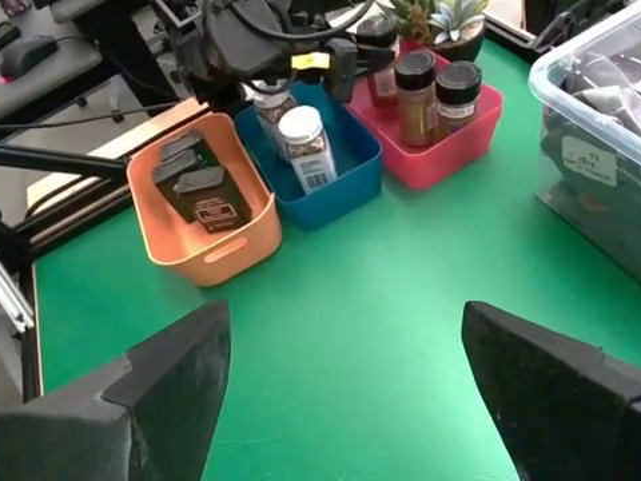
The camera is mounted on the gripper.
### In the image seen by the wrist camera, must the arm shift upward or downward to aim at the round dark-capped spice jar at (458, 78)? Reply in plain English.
Looks like up.

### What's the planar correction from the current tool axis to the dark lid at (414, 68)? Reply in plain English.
Go 10.1 centimetres to the right and 6.8 centimetres up.

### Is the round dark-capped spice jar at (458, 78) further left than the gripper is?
No.

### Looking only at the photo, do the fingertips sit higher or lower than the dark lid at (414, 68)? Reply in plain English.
The fingertips are lower in the photo.

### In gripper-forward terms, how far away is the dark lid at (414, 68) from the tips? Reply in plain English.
The dark lid at (414, 68): 39.6 centimetres.

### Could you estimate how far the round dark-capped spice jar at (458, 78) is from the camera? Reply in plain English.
43.2 centimetres.

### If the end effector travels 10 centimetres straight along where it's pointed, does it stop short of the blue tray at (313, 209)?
Yes.

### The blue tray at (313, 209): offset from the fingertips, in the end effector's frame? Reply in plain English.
The fingertips will meet the blue tray at (313, 209) after a gripper-frame move of 0.6 centimetres to the left, 7.7 centimetres down and 36.6 centimetres forward.

